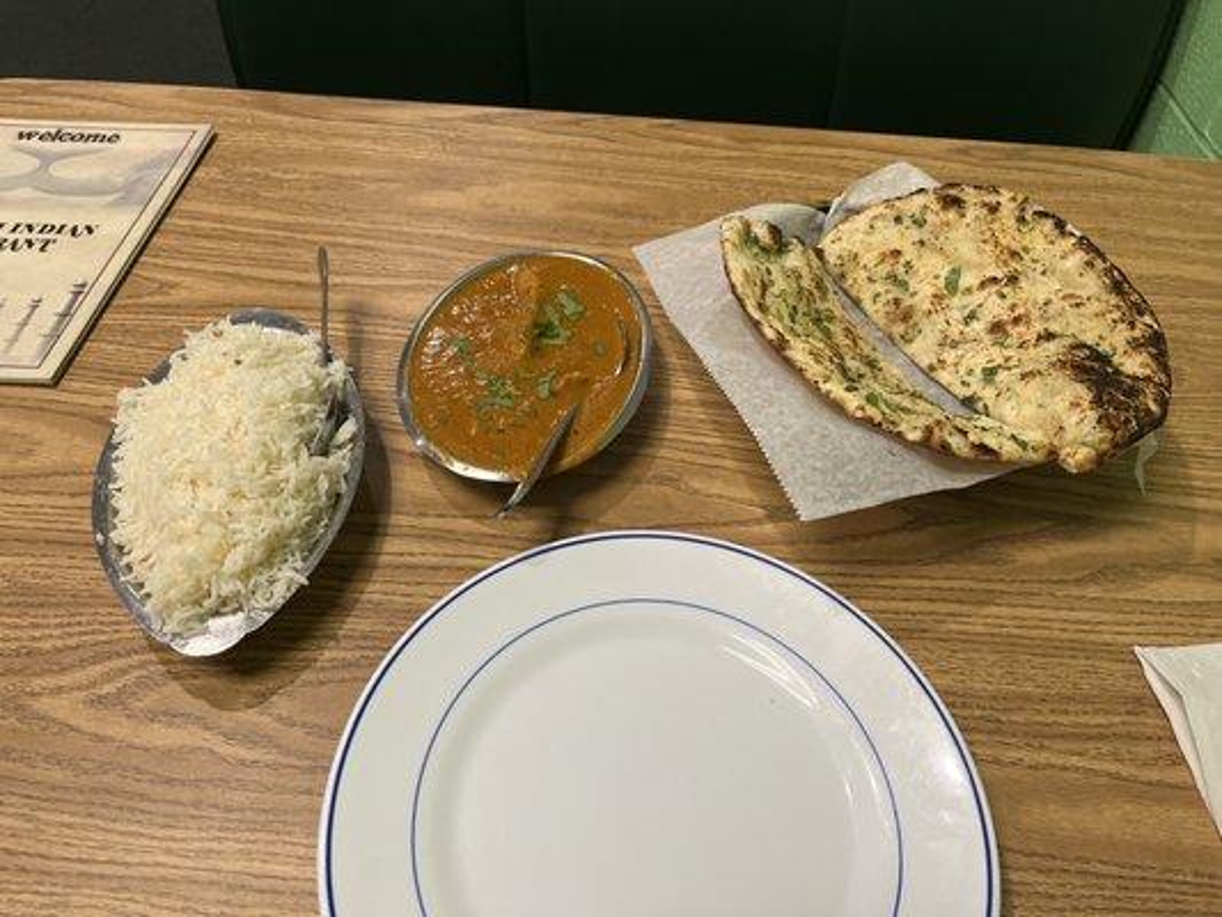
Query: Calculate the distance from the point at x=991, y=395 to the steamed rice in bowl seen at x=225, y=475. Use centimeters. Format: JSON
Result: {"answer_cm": 37.8}
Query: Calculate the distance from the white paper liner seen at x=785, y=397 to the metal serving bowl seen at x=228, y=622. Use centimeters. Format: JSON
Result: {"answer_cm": 28.8}
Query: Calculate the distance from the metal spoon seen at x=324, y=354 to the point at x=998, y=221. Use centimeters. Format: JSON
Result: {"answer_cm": 37.3}
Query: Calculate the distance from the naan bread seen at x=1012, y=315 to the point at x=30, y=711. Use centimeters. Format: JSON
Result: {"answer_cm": 51.9}
